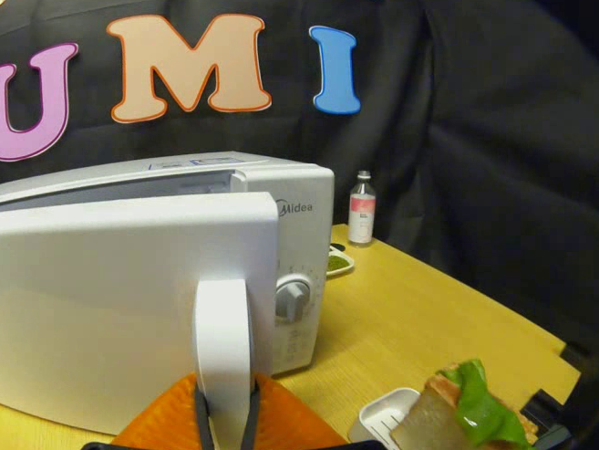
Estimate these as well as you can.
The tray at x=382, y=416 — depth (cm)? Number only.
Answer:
21.2
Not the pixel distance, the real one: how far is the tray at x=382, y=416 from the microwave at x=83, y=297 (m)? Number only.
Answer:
0.272
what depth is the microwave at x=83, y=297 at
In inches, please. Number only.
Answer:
4.0
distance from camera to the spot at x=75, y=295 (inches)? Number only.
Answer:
3.9
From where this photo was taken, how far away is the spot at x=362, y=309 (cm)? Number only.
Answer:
42.2
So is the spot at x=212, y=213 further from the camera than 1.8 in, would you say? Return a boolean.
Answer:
true
